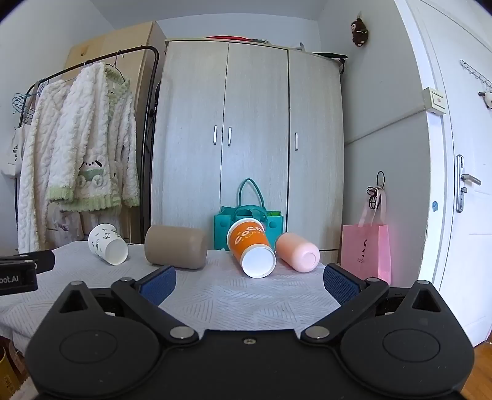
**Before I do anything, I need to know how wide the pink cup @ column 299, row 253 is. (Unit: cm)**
5.8 cm.

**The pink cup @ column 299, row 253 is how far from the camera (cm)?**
41.7 cm.

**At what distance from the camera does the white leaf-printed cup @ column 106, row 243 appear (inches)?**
14.5 in.

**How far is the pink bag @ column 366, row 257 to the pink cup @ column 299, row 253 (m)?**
0.644 m.

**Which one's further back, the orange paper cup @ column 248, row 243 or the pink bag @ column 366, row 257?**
The pink bag.

